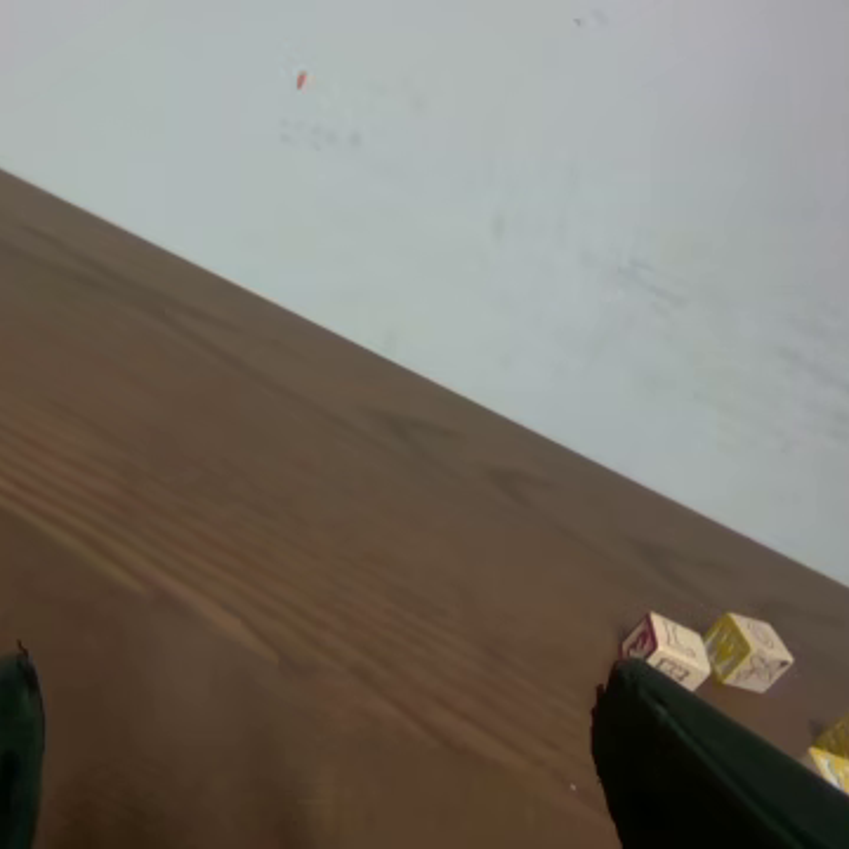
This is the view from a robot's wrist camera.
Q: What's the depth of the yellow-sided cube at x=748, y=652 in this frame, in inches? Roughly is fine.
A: 16 inches.
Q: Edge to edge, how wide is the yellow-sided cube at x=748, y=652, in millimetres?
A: 41 millimetres.
